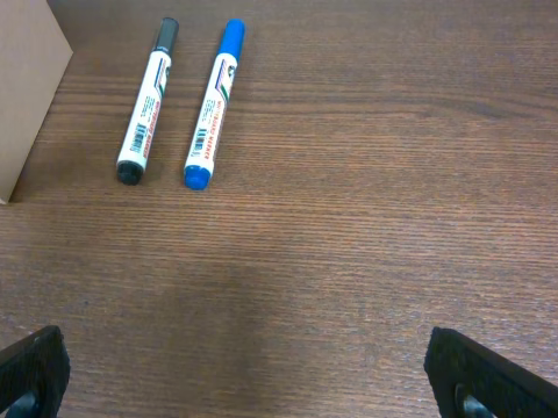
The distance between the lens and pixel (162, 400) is 16.2 cm.
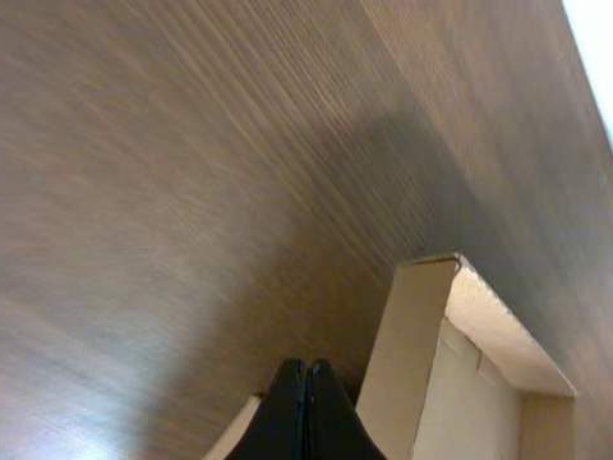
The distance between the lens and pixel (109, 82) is 20.1 cm.
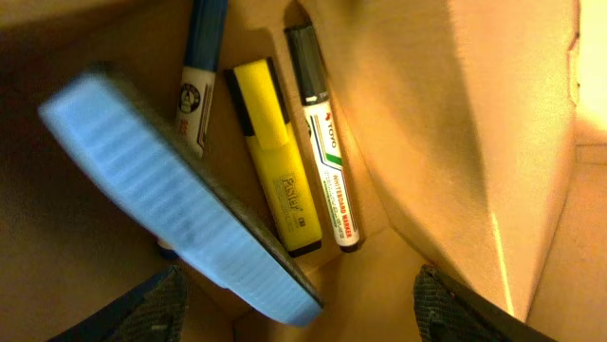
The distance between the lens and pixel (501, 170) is 10.0 cm.
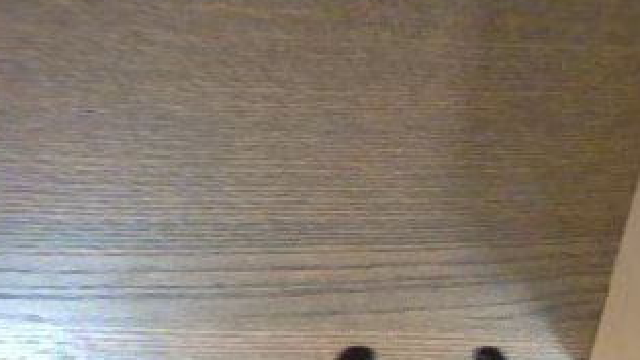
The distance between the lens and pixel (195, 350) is 29.7 cm.
